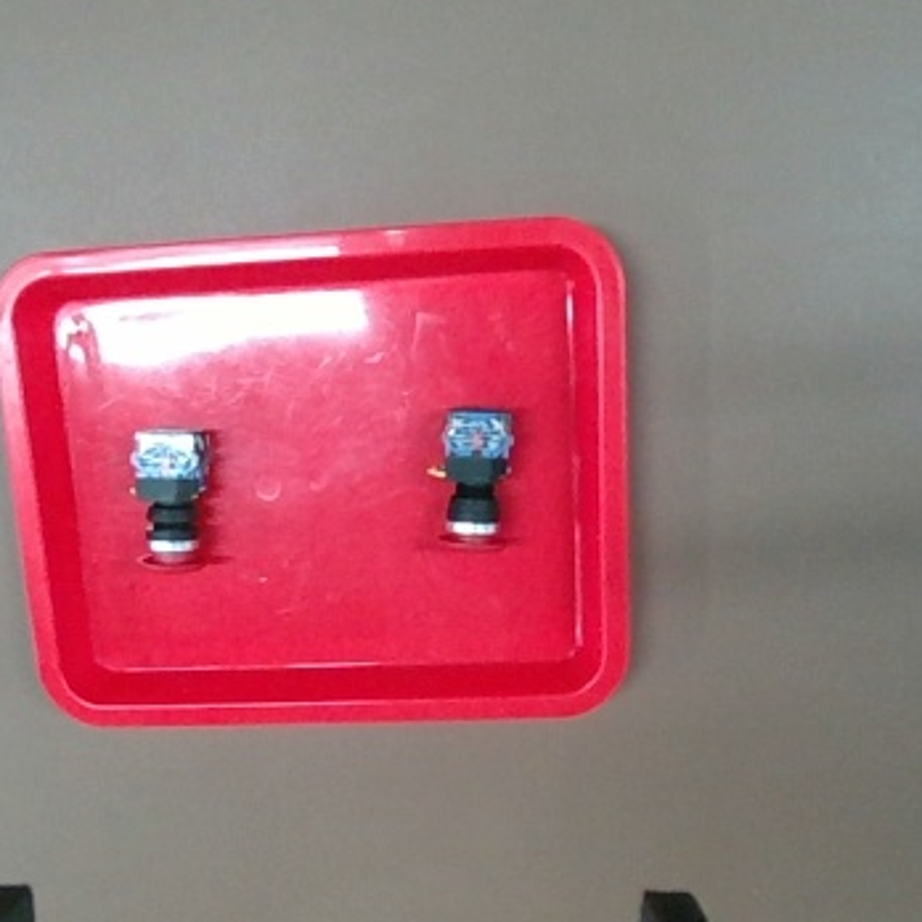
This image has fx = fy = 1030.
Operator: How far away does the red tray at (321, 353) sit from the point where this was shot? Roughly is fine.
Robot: Maybe 56 centimeters.
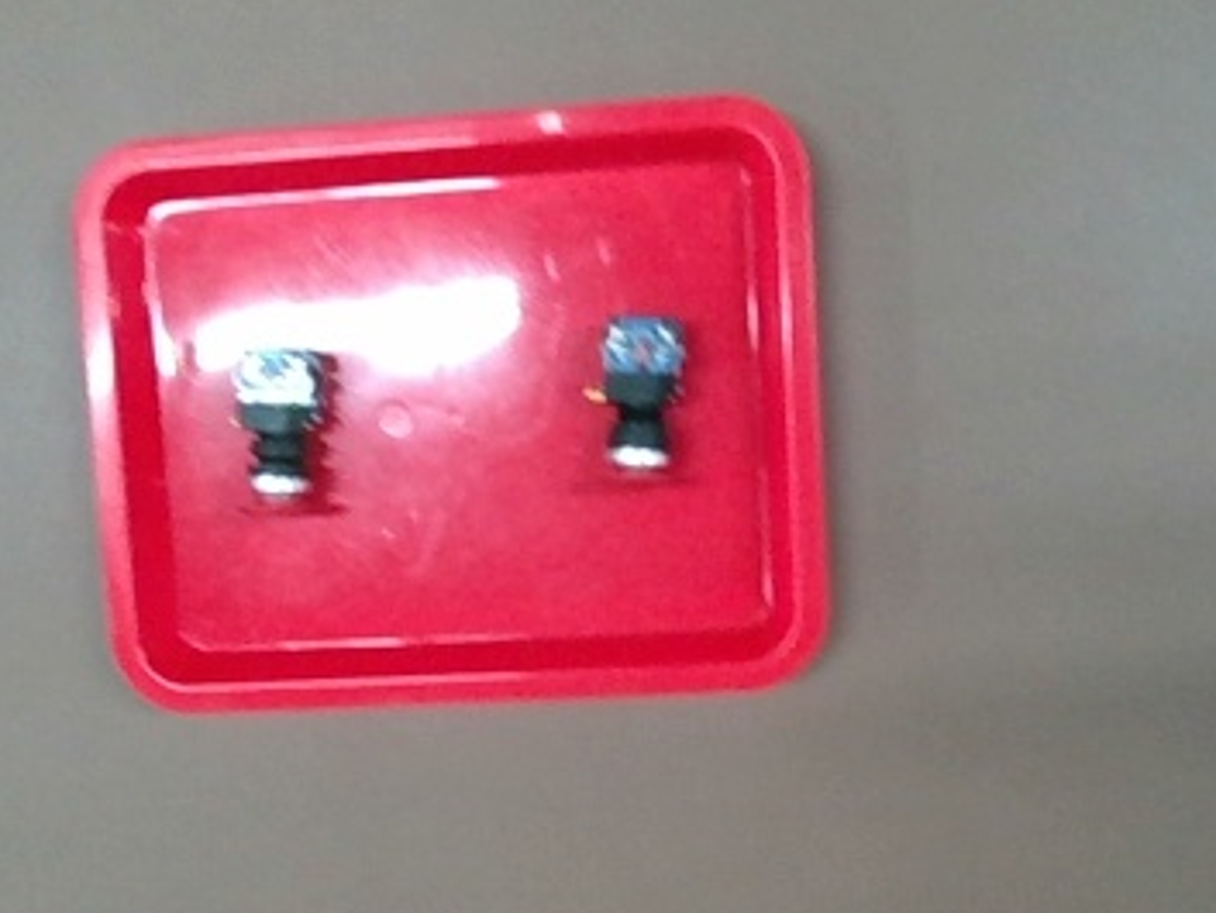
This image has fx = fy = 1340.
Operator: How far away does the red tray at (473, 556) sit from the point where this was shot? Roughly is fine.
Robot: Maybe 64 centimeters.
